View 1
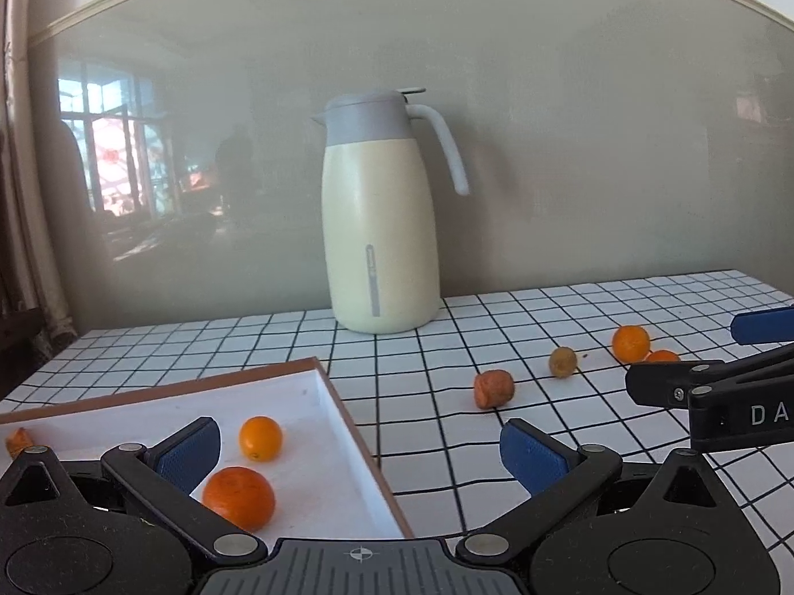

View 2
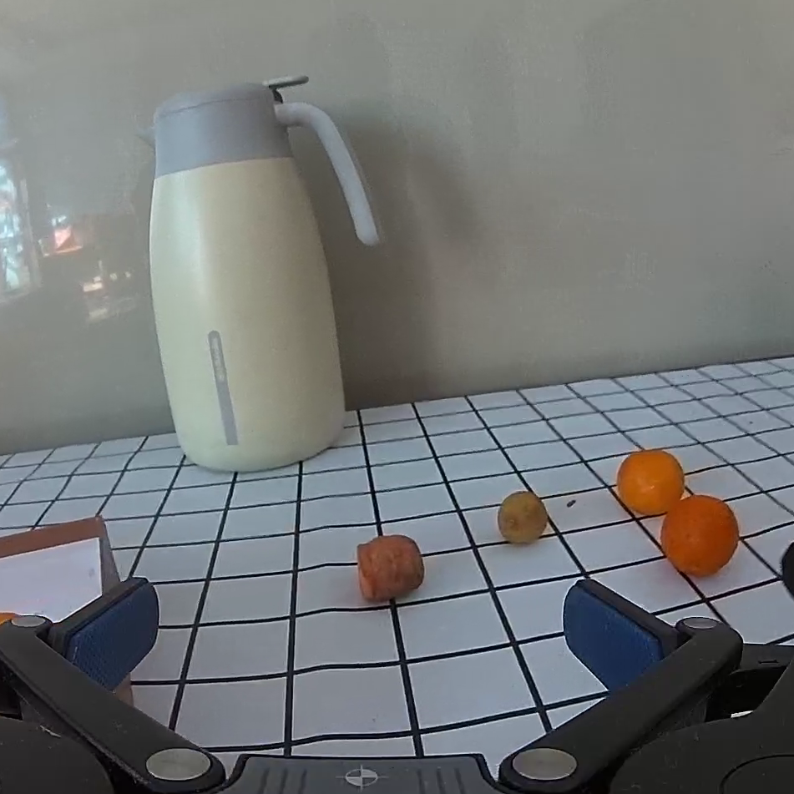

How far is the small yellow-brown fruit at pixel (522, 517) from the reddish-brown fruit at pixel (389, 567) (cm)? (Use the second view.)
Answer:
~8 cm
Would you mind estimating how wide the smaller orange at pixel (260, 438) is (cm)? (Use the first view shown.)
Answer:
~3 cm
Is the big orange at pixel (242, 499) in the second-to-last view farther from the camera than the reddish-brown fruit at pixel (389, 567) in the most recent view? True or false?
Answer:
False
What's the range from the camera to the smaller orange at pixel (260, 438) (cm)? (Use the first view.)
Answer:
~28 cm
